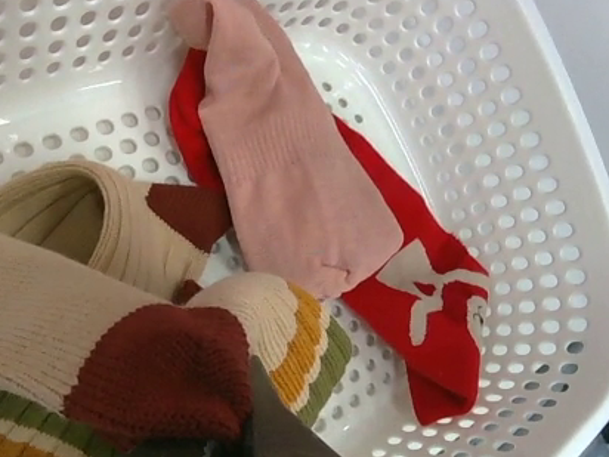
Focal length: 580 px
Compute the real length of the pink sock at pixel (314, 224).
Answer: I'd put the pink sock at pixel (314, 224) at 13.4 cm.
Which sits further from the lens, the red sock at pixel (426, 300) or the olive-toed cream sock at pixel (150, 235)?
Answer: Farther: the red sock
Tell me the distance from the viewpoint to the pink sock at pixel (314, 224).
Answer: Roughly 24.6 cm from the viewpoint.
